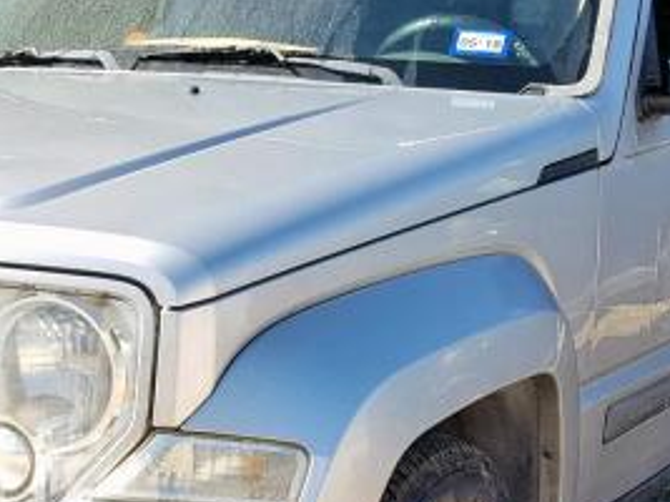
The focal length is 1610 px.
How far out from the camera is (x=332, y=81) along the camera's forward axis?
3.46 m

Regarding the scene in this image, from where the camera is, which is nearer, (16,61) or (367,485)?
(367,485)

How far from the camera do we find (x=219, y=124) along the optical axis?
9.93 ft

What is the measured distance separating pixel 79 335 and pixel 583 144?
1.36 m

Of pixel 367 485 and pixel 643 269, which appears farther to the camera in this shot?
pixel 643 269

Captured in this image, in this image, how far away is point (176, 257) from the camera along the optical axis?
7.43 ft

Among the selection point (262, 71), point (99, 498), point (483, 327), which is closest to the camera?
point (99, 498)

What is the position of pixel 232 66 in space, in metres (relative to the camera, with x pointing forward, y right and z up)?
(3.62, -0.23, 0.41)

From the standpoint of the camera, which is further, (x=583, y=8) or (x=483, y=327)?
(x=583, y=8)

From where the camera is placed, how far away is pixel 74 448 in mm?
2279

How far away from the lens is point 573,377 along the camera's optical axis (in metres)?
3.17

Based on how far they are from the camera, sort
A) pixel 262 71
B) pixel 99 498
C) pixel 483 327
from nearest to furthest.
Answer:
pixel 99 498 → pixel 483 327 → pixel 262 71

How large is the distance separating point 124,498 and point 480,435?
3.14 feet

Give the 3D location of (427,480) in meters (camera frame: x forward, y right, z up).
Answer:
(2.66, 0.15, -0.38)

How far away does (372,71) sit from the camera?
350 centimetres

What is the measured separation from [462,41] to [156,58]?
0.71 metres

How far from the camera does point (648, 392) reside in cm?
367

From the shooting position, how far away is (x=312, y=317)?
245 cm

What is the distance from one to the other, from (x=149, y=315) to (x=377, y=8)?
5.19 ft

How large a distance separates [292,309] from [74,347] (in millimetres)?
344

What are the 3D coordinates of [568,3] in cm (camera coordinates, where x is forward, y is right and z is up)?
(359, 50, 53)

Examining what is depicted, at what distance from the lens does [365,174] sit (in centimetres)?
272

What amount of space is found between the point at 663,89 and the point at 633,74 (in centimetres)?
14
